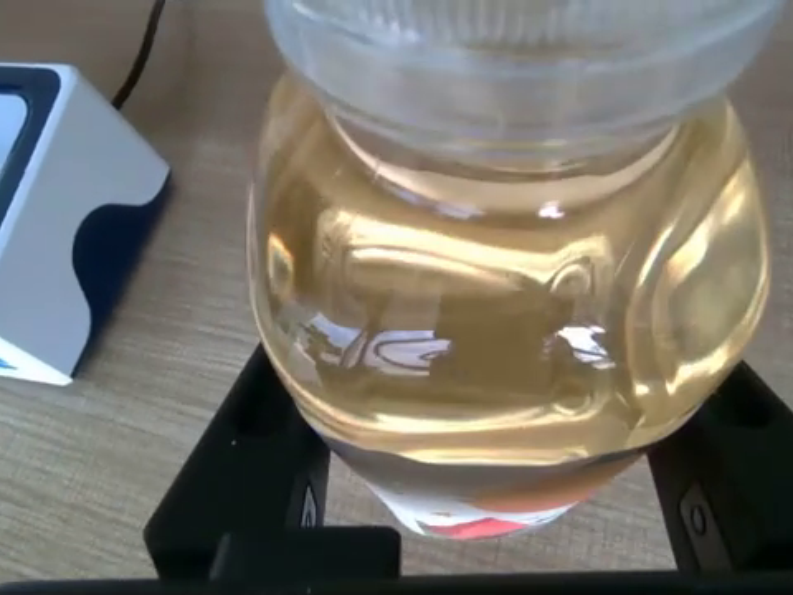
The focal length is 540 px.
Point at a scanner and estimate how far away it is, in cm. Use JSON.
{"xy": [0, 232], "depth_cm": 18.1}
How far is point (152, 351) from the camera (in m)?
0.22
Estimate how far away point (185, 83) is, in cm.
29.1
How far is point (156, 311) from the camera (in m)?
0.23
